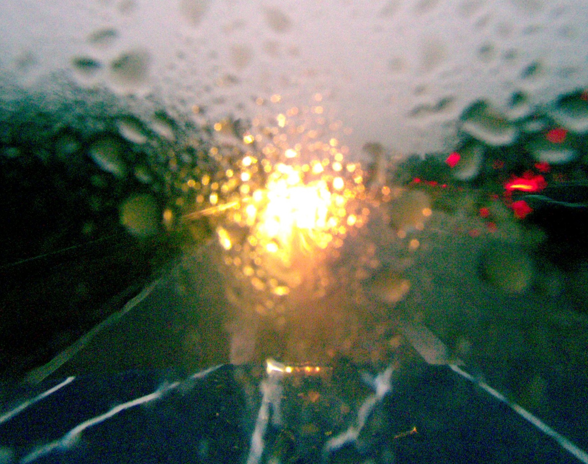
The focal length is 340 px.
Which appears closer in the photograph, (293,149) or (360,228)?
(293,149)

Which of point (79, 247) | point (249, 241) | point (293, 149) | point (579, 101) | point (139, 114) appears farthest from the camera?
point (579, 101)

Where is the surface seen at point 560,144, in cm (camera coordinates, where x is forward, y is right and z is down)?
(4184, 3166, -1054)

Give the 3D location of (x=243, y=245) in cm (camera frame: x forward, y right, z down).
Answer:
(1032, -156, 37)

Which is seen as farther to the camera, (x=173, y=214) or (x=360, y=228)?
(x=173, y=214)

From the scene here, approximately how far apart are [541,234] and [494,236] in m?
1.78

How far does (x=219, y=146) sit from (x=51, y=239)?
147 feet

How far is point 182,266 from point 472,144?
66769 mm

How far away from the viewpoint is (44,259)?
42.4ft

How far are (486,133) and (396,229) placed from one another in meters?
57.0

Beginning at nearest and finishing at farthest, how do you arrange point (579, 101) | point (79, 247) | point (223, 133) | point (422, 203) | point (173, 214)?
point (79, 247) < point (422, 203) < point (173, 214) < point (579, 101) < point (223, 133)

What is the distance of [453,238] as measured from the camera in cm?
1064

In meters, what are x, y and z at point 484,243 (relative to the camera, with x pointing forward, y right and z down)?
(10.54, 5.54, 0.29)

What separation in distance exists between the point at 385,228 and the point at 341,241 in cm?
343

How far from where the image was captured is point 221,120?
57.9 meters

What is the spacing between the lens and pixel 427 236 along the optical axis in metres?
11.0

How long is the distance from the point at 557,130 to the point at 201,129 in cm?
4968

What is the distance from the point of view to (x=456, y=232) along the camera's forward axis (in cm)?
1161

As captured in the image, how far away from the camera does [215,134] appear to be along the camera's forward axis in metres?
56.2

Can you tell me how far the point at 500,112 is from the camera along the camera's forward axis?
62726 mm

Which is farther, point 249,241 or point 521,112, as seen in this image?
point 521,112

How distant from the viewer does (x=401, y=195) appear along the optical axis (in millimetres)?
29867

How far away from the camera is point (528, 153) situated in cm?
5633
